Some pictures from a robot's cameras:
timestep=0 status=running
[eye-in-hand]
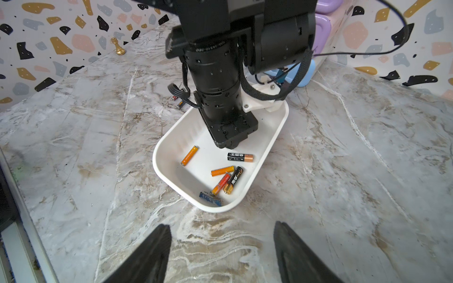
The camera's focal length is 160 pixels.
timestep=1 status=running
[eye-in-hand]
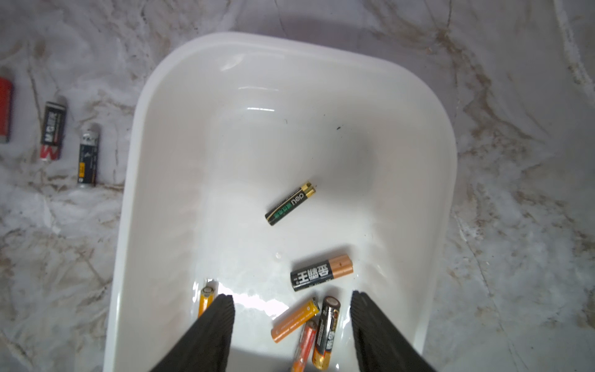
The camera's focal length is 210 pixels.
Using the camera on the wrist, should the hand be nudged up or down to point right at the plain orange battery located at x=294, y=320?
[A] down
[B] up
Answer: [A] down
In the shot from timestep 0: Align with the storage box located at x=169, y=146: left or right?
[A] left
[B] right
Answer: [A] left
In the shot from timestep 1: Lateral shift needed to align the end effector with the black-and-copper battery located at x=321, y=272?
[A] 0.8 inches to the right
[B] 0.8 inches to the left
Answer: [A] 0.8 inches to the right
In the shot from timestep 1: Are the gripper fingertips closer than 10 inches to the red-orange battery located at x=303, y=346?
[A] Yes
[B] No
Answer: [A] Yes
